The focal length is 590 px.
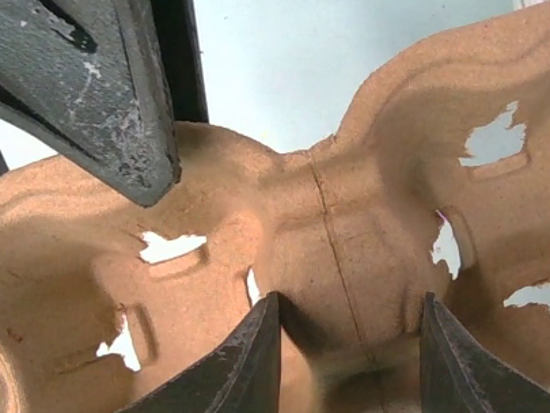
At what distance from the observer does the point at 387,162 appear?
0.493 ft

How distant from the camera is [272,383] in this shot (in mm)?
111

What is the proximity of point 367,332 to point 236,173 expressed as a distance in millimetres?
52

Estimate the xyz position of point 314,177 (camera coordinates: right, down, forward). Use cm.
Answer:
(1.0, -0.7, 14.6)

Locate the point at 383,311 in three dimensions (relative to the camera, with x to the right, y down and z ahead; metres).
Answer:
(0.027, 0.026, 0.141)

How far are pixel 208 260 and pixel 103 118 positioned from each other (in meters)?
0.064

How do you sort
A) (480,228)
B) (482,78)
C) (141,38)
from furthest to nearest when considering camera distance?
(480,228) > (482,78) > (141,38)

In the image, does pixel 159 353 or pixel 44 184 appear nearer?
pixel 44 184

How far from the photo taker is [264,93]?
1.423 ft

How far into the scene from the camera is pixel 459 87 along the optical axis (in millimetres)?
144

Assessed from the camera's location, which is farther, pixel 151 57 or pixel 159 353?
pixel 159 353

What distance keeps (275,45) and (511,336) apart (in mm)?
325

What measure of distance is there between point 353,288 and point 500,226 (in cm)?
5.6

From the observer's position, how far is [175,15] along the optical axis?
0.145m

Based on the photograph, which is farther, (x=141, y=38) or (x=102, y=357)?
(x=102, y=357)

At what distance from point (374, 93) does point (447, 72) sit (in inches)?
0.75

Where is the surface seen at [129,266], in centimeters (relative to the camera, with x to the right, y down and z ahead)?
(-4.3, 1.9, 18.5)

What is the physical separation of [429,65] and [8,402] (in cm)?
13.7

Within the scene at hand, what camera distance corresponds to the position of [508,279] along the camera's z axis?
17.0 centimetres

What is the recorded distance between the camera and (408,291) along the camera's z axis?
0.141 metres

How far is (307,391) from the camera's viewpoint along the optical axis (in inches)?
5.84

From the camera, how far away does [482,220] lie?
168 millimetres

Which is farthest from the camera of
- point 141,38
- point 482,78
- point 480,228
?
point 480,228
